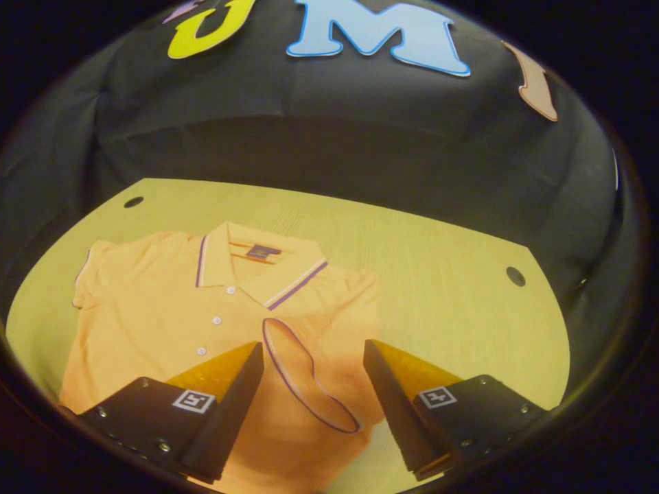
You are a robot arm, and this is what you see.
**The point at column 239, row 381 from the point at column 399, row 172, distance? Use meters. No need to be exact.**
Best guess: 0.42 meters.

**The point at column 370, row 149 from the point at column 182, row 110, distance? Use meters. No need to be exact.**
Best guess: 0.45 meters.

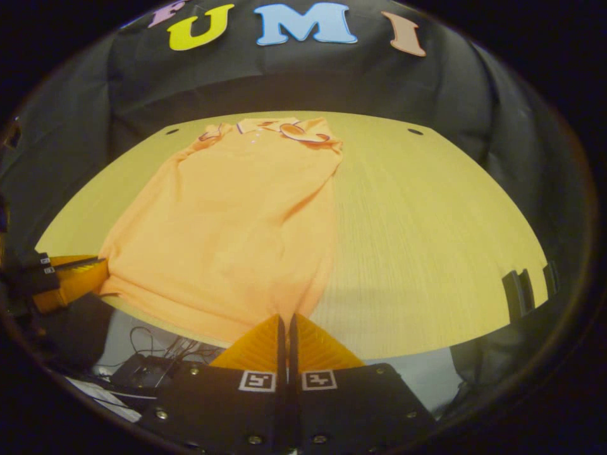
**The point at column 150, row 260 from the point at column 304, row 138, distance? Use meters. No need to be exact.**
Best guess: 0.35 meters.

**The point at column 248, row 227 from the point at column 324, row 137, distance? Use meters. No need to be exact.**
Best guess: 0.24 meters.

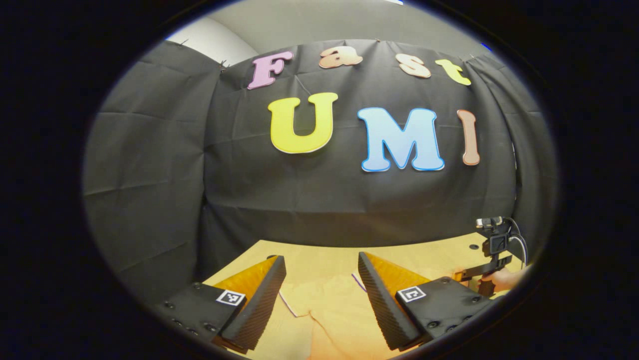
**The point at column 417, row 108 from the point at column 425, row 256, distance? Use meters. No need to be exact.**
Best guess: 0.78 meters.

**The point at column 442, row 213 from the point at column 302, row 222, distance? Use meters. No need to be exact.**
Best guess: 0.69 meters.

